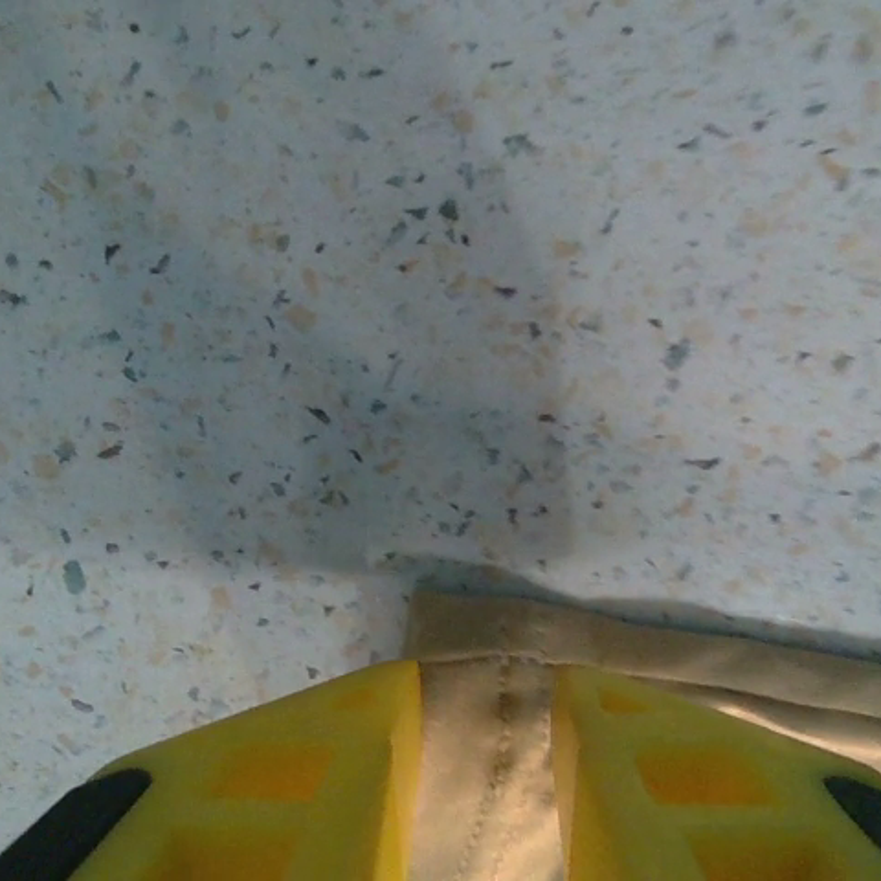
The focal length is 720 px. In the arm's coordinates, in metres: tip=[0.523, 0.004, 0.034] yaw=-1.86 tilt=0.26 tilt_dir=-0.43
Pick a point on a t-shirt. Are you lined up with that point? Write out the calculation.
T-shirt: at (485, 773)
Where the gripper would land: (482, 650)
Gap right in the image: about 0.000 m
Gap up in the image: about -0.021 m
Image right, in the arm's axes = (cos(yaw), sin(yaw)) = (cos(-1.86), sin(-1.86)) = (-0.285, -0.958)
Image up, in the arm's axes = (-sin(yaw), cos(yaw)) = (0.958, -0.285)
Move = gap right * image right + gap up * image up = 0.000 * (-0.285, -0.958) + (-0.021) * (0.958, -0.285) = (-0.020, 0.006) m
Goal = tip + move = (0.523, 0.004) + (-0.020, 0.006) = (0.503, 0.010) m
Distance to move = sqrt((-0.020)^2 + 0.006^2) = 0.021 m
Lined up (within 0.02 m)? 0.021 >= 0.02, so no
